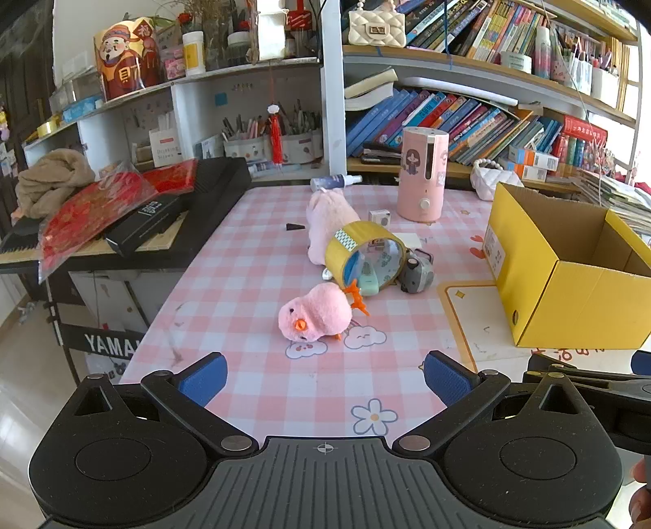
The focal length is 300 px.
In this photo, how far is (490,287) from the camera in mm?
378

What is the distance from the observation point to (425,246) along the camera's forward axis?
0.46 meters

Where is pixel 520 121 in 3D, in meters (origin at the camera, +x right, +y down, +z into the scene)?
(0.514, -0.428, 0.609)

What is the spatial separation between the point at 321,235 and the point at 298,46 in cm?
54.5

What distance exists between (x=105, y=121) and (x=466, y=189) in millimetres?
1176

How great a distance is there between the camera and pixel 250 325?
1.118 feet

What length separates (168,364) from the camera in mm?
294

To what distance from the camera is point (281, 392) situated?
0.27 meters

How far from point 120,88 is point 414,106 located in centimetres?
79.3

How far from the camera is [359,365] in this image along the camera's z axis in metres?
0.29

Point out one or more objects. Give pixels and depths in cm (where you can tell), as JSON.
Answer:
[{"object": "grey toy car", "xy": [416, 271], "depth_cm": 35.4}, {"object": "open yellow cardboard box", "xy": [570, 293], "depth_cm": 23.6}, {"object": "spray bottle", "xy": [336, 182]}, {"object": "black keyboard", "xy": [163, 220], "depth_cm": 50.7}, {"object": "small white box", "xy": [379, 218]}, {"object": "pink plush chick", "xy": [315, 312], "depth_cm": 29.4}]

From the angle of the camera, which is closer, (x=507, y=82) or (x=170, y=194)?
(x=170, y=194)

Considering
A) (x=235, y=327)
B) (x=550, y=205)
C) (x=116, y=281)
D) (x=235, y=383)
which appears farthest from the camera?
(x=116, y=281)

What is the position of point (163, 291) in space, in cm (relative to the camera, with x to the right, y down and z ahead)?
(-62.5, 3.6, 105.1)

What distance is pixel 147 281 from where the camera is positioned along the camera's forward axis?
1.01m

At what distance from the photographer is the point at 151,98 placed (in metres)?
0.81

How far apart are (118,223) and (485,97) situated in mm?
907

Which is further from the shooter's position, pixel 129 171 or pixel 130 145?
pixel 130 145
